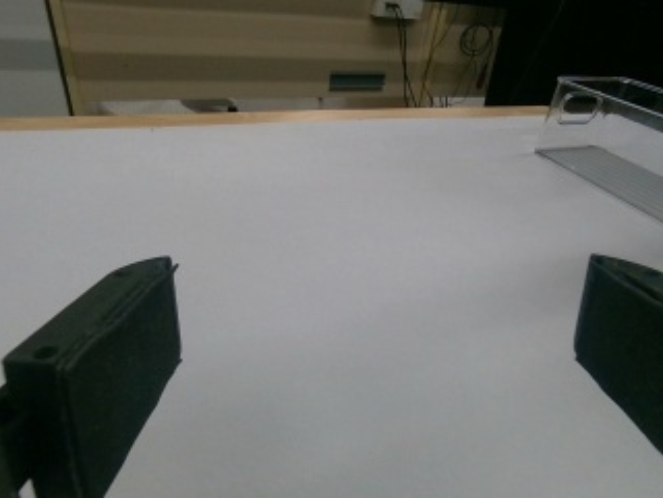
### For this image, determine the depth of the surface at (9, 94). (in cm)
Maybe 119.2 cm.

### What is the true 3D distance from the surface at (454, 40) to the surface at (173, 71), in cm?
99.6 cm or so.

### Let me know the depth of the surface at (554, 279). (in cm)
Around 27.0 cm.

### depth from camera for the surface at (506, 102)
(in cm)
Roughly 147.7 cm from the viewpoint.

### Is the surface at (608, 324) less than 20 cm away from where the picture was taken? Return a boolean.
true

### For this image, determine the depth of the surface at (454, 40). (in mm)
About 1631 mm.

